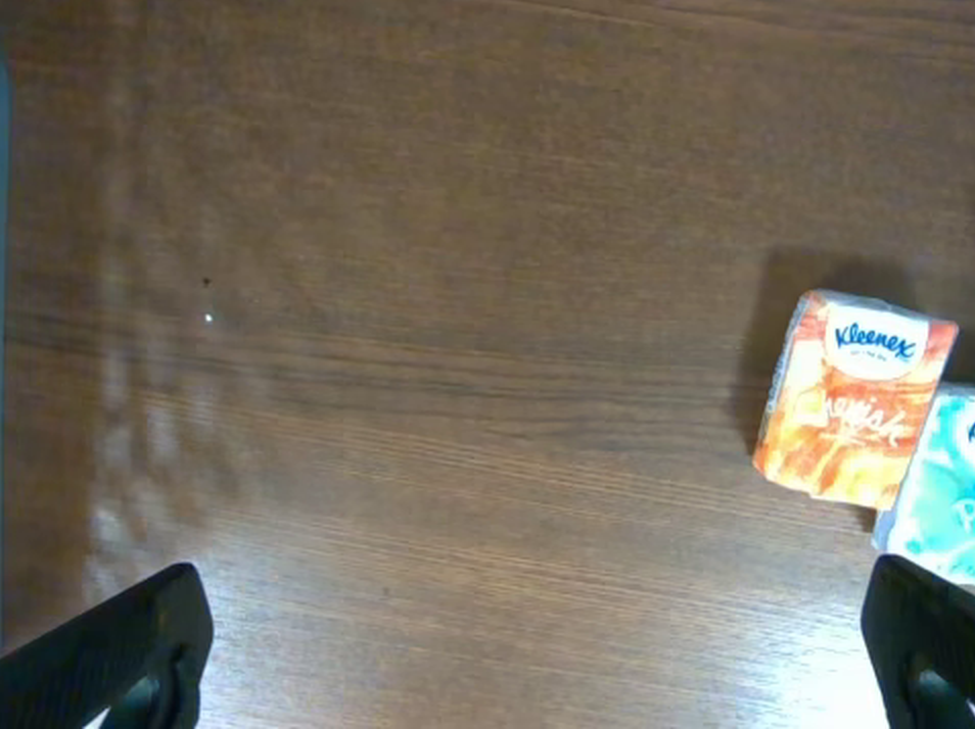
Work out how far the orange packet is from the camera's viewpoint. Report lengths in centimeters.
The depth is 24.3 cm.

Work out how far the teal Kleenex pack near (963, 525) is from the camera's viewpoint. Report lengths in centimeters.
The depth is 24.4 cm.

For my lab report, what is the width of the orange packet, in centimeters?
The orange packet: about 5.5 cm.

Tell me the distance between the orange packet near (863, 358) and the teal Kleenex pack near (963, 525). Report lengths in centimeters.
Around 7.3 cm.

